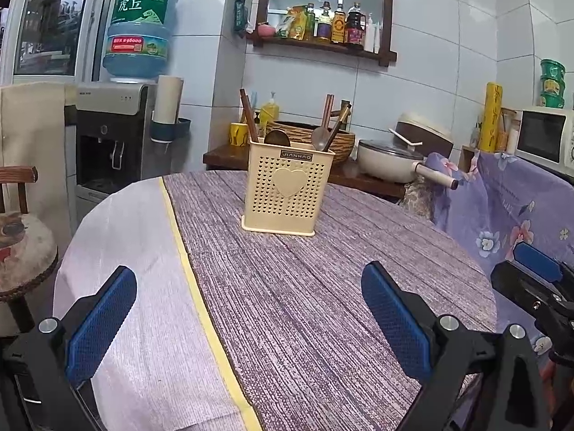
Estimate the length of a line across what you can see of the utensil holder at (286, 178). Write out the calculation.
True size ≈ 13.1 cm
Edges: (247, 183), (323, 192)
Size in pixels = sqrt((323 - 247)^2 + (192 - 183)^2) = 77 px
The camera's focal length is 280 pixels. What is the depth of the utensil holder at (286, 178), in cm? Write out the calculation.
Depth = focal length * true size / size in pixels = 280 * 13.1 / 77 = 47.6 cm
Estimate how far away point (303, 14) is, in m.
1.176
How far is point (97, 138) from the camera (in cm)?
92.3
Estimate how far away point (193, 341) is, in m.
0.235
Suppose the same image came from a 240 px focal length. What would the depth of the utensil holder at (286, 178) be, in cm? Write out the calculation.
Depth = focal length * true size / size in pixels = 240 * 13.1 / 77 = 40.8 cm
